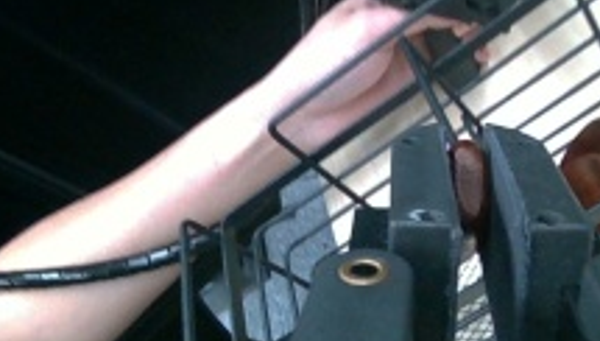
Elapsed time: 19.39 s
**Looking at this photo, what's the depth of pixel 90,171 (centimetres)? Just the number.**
130.4

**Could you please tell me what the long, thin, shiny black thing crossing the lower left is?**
A black cable or hose

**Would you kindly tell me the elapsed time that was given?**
19.39 s

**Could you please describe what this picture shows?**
A close-up view of dark gripper jaws around a reddish-brown object, with a person's bare arm reaching past black wire bars.

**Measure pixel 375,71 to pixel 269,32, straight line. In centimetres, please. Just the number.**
97.3

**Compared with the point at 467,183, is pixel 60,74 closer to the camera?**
No

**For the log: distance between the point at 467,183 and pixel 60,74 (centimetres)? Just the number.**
126.4

